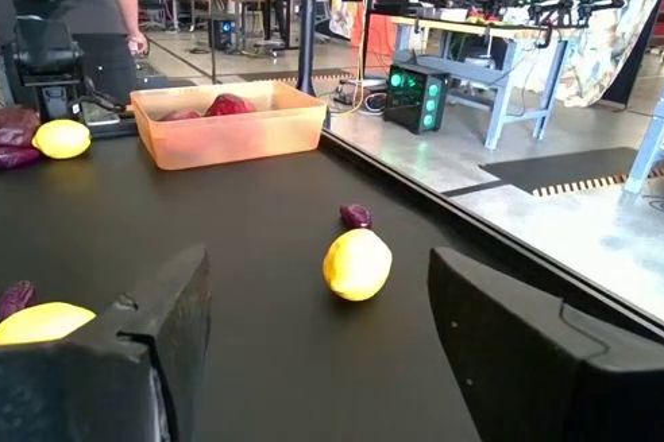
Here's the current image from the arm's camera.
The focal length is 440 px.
(1) Planning a pinch grasp: is the yellow fruit seen at 358,262 narrower than the 4cm finger gap?
A. Yes
B. No
Solution: B
(2) What's the depth to the lemon seen at 61,139?
A. 26cm
B. 59cm
C. 89cm
D. 39cm
Solution: B
